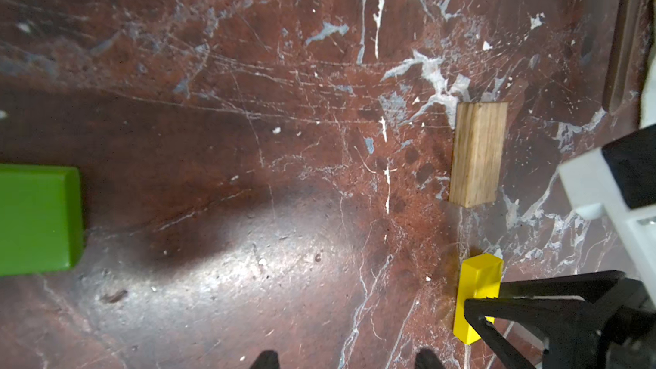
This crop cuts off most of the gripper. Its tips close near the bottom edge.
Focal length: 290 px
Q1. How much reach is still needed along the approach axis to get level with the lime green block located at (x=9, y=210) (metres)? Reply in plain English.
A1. The approach-axis offset between the TCP and the lime green block located at (x=9, y=210) is 0.010 metres.

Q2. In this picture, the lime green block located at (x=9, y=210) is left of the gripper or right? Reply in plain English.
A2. With respect to the fingers, the lime green block located at (x=9, y=210) is located on the left.

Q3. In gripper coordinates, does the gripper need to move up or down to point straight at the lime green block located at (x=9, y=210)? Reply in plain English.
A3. To aim directly at the lime green block located at (x=9, y=210), the end effector must shift, in its own frame, up.

